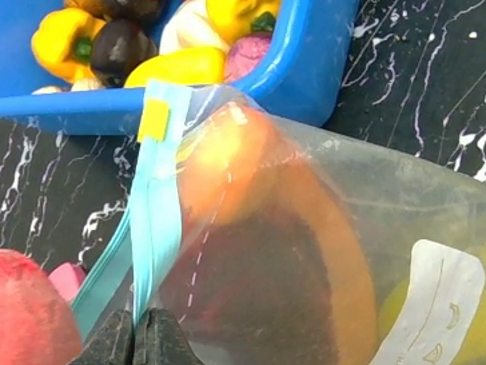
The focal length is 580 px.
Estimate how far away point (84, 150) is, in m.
0.604
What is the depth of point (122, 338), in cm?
12.6
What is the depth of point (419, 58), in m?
0.400
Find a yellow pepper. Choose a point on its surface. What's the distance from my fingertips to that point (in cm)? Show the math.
Where the fingertips would meet: pixel (136, 320), depth ~ 14.9 cm
Yellow pepper: pixel (67, 27), depth ~ 55.6 cm
Forward = object depth - fingertip depth = 55.6 - 14.9 = 40.7 cm
Right of the fingertips ~ -9.0 cm
Down from the fingertips ~ -23.4 cm
Distance = sqrt(forward**2 + right**2 + down**2) = sqrt(40.7**2 + (-9.0)**2 + (-23.4)**2) = 47.8 cm
